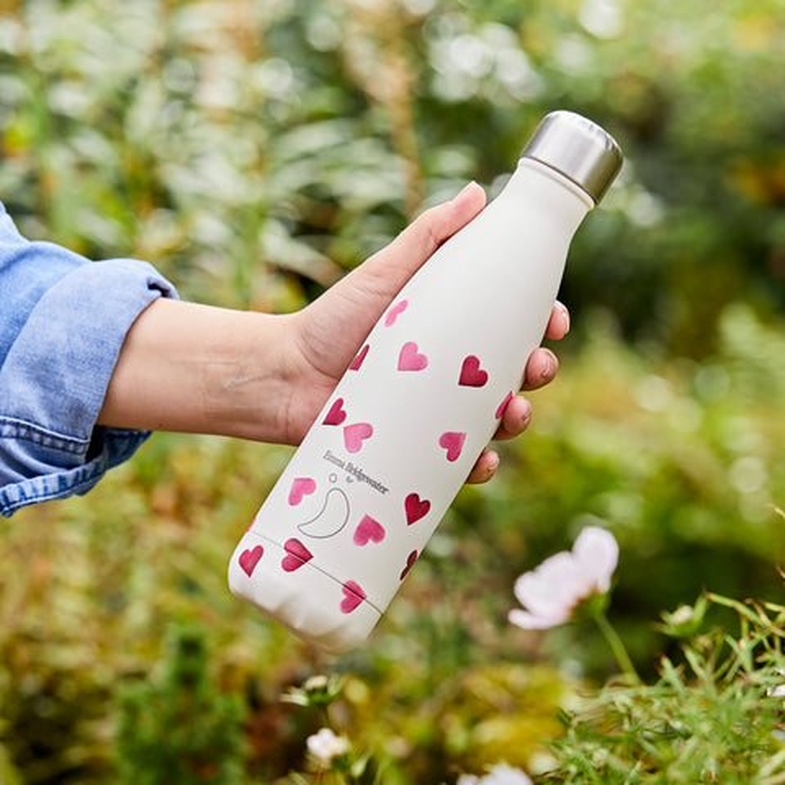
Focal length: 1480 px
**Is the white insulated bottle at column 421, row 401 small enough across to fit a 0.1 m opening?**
yep

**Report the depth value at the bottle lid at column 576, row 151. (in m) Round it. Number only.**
0.65

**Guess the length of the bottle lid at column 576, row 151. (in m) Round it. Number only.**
0.04

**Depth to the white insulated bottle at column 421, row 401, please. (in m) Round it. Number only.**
0.64

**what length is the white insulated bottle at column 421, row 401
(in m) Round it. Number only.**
0.26

